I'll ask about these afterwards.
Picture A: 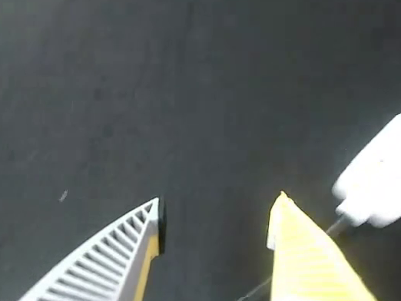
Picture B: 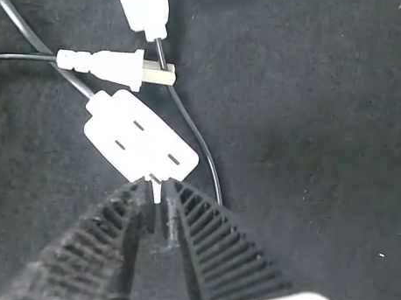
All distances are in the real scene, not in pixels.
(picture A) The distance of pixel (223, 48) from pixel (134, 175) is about 10 cm.
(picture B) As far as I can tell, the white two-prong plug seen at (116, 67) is 17 cm from the camera.
